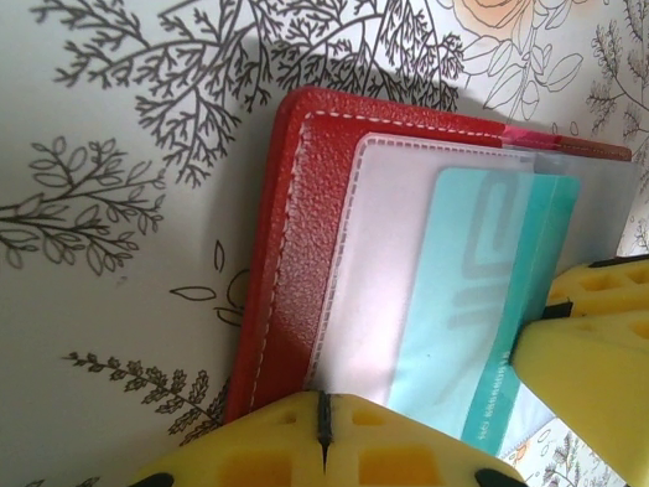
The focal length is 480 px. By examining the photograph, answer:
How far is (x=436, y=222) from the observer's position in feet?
0.306

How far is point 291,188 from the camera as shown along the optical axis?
0.070 meters

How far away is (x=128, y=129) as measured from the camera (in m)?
0.061

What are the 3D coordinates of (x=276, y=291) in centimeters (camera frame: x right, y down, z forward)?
(-0.7, 0.8, 7.5)

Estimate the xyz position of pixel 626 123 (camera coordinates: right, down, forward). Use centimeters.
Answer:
(10.9, -4.3, 17.5)

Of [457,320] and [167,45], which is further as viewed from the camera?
[457,320]

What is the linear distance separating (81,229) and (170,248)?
13mm

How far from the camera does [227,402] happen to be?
0.083 meters

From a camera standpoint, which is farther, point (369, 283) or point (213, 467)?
point (369, 283)

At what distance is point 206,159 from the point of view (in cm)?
7.0

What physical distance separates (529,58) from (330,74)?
0.066 metres

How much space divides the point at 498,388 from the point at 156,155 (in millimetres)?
110

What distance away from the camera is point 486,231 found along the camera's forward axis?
0.105m

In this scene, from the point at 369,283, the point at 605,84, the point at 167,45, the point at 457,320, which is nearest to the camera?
the point at 167,45

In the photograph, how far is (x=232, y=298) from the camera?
8.0 centimetres

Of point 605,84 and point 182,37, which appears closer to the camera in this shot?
point 182,37

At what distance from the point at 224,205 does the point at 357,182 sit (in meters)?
0.021

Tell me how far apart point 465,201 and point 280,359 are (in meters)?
0.048

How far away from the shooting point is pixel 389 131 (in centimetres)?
7.9

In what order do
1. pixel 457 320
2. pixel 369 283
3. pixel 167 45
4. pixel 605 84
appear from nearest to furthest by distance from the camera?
pixel 167 45
pixel 369 283
pixel 457 320
pixel 605 84

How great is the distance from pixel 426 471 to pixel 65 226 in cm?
6.0

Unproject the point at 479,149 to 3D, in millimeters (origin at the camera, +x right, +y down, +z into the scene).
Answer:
(31, -19, 96)

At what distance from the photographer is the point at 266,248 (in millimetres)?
72
